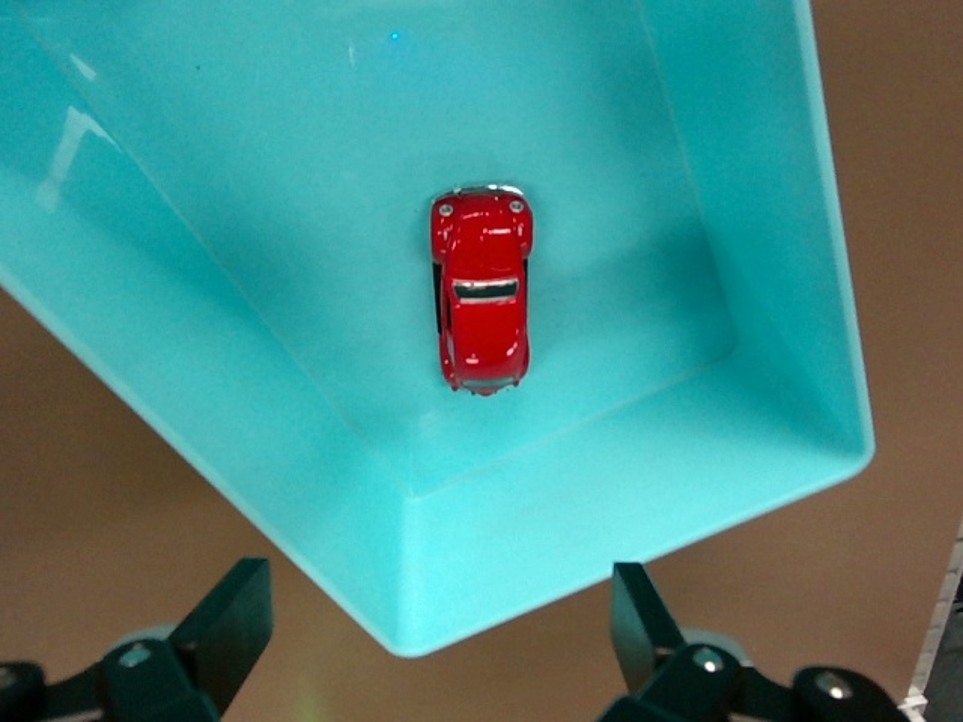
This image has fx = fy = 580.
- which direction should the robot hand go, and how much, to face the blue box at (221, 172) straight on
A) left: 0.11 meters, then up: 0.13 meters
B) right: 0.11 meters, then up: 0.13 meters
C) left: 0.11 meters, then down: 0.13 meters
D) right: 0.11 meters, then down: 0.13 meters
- A) left: 0.11 meters, then up: 0.13 meters
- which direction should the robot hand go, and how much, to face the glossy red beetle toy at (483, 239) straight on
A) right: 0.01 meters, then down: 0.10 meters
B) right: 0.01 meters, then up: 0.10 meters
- B) right: 0.01 meters, then up: 0.10 meters
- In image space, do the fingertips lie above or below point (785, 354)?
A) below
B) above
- A) below
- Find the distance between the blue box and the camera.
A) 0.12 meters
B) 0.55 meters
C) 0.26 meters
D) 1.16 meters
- C) 0.26 meters
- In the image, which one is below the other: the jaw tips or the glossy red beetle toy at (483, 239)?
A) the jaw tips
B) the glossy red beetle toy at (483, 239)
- A) the jaw tips
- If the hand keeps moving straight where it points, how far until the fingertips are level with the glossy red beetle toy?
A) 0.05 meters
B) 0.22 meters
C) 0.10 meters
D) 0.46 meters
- C) 0.10 meters
